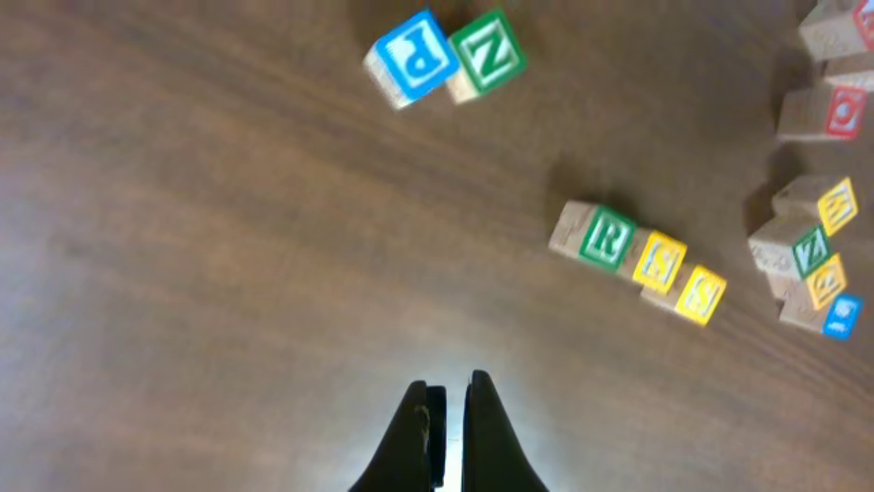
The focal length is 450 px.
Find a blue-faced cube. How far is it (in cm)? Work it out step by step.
Position in the image: (411, 62)
Edge pixels: (392, 30), (432, 91)
Span in pixels = sqrt((432 - 392)**2 + (91 - 30)**2) = 73 px
Real span ~ 3.1 cm
Distance from the camera = focal length * real span / span in pixels = 450 * 3.1 / 73 = 19.1 cm
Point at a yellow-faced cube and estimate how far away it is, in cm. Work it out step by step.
Position in the image: (663, 254)
Edge pixels: (648, 288), (670, 238)
Span in pixels = sqrt((670 - 648)**2 + (288 - 238)**2) = 55 px
Real span ~ 3.2 cm
Distance from the camera = focal length * real span / span in pixels = 450 * 3.2 / 55 = 26.2 cm
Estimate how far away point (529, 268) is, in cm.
27.0
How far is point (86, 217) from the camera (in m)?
0.198
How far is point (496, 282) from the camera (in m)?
0.265
